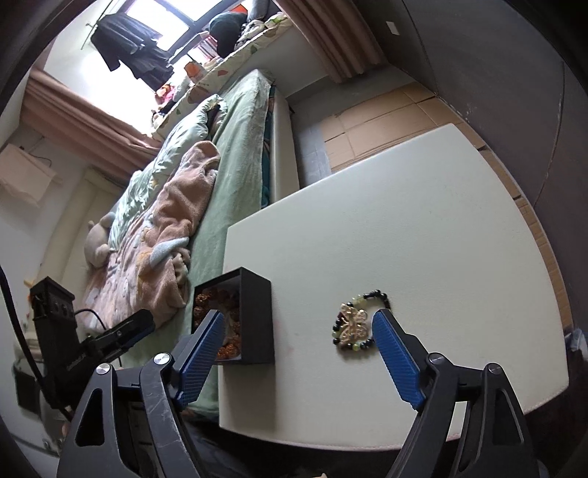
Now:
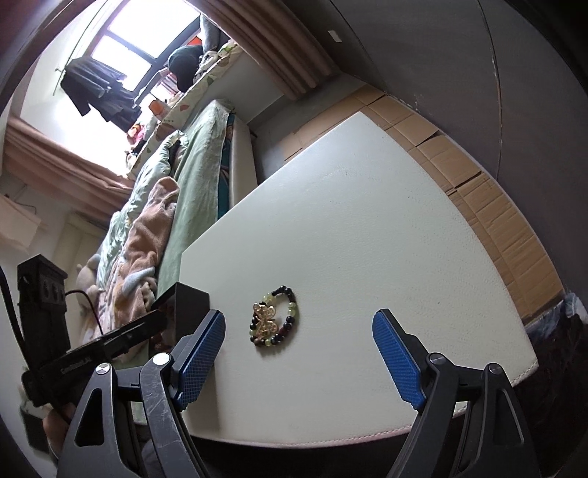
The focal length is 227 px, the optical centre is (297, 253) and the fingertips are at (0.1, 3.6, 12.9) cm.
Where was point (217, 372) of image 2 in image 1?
[280, 371]
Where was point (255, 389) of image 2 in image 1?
[332, 393]
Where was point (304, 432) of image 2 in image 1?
[385, 436]
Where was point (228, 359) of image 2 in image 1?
[296, 359]
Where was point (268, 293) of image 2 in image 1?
[358, 295]
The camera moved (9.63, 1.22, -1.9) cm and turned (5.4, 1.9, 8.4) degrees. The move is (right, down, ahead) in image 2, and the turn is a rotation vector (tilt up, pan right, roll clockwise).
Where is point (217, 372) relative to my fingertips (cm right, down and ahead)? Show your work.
In image 1: (280, 371)
Lens distortion: too large to triangulate
Depth by eye ≈ 25.1 cm
Right of the camera ≈ -10.3 cm
Down from the camera ≈ 15.4 cm
From the fingertips = (right, down, depth) − fingertips = (-10.3, 15.4, 25.1) − (0.1, 3.6, 12.9) = (-10.4, 11.8, 12.2) cm
Would the fingertips close on that exact spot? no
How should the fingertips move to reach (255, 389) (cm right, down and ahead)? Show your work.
In image 1: (332, 393)
Lens distortion: too large to triangulate
Depth by eye ≈ 20.7 cm
Right of the camera ≈ -4.4 cm
Down from the camera ≈ 14.5 cm
From the fingertips = (right, down, depth) − fingertips = (-4.4, 14.5, 20.7) − (0.1, 3.6, 12.9) = (-4.5, 10.9, 7.8) cm
Would the fingertips close on that exact spot? no
